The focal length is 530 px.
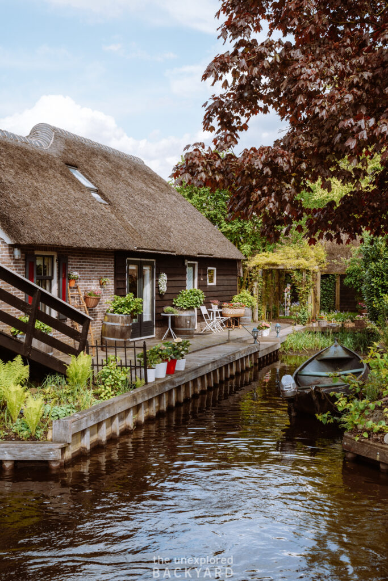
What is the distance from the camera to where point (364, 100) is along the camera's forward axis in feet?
22.1

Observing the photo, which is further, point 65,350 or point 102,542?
point 65,350

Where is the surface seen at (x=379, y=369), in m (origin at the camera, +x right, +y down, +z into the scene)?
(2.96, 1.26, 8.41)

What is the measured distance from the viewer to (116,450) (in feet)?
27.4

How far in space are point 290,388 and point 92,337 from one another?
5500mm

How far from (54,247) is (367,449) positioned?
820cm

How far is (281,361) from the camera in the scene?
58.4 feet

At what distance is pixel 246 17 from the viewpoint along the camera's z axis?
24.6ft

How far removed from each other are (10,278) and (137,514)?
438 cm

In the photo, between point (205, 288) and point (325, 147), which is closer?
point (325, 147)

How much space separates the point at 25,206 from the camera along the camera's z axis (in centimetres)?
1168

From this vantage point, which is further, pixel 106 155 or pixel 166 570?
pixel 106 155

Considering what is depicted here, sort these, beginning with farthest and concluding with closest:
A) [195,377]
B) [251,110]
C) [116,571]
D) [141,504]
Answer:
1. [195,377]
2. [251,110]
3. [141,504]
4. [116,571]

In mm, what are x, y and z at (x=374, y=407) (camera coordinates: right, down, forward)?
(2686, 1744, 7832)

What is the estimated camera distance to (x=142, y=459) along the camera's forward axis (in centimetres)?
803

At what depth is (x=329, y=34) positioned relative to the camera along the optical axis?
791 centimetres

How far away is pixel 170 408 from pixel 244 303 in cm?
1208

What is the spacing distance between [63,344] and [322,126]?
5.58 metres

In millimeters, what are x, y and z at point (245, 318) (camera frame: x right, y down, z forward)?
(2222, 1222, 22891)

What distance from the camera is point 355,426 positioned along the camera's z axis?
8141 mm

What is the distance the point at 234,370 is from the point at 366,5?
9899 millimetres

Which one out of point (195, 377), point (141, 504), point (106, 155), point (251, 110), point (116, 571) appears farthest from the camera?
point (106, 155)

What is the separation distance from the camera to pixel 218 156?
308 inches
